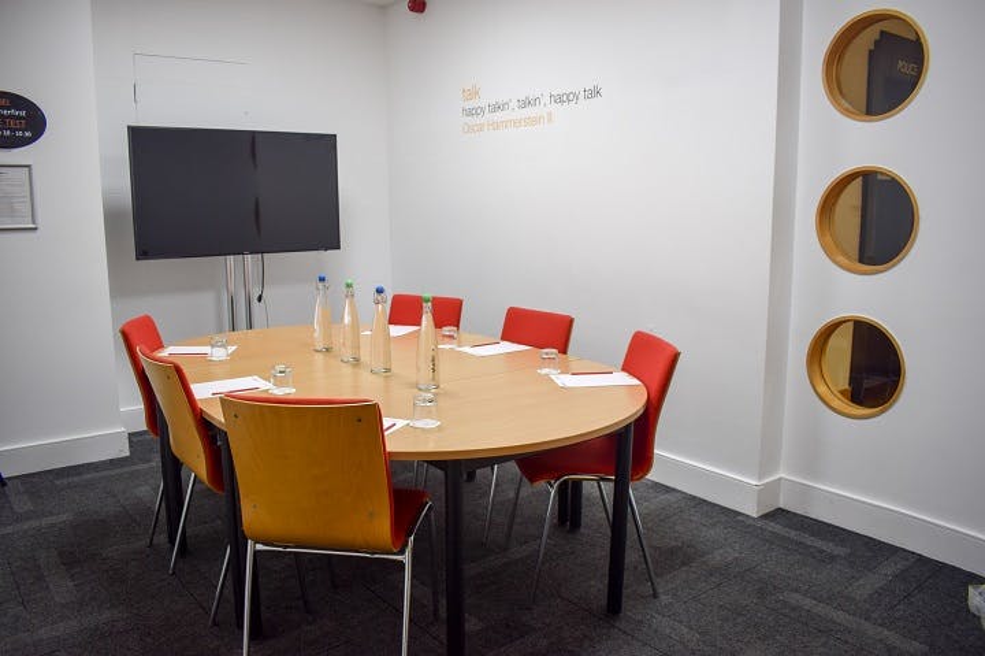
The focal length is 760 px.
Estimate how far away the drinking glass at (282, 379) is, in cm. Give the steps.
Endpoints: (282, 363), (282, 394)
Actual span ~ 11.1 cm
Span in the image = 394 - 363 = 31 px
Distance from the camera = focal length * actual span / span in the image = 760 * 11.1 / 31 = 272.1 cm
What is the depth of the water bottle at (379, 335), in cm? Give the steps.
Endpoints: (380, 285), (380, 374)
Actual span ~ 35.0 cm
Span in the image = 374 - 285 = 89 px
Distance from the camera = focal length * actual span / span in the image = 760 * 35.0 / 89 = 298.9 cm
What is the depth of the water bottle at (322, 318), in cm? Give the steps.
Endpoints: (323, 275), (322, 352)
Actual span ~ 34.9 cm
Span in the image = sqrt((323 - 322)**2 + (352 - 275)**2) = 77 px
Distance from the camera = focal length * actual span / span in the image = 760 * 34.9 / 77 = 344.5 cm
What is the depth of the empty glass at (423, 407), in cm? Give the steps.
Endpoints: (425, 391), (425, 429)
Actual span ~ 11.6 cm
Span in the image = 429 - 391 = 38 px
Distance from the camera = focal length * actual span / span in the image = 760 * 11.6 / 38 = 232.0 cm
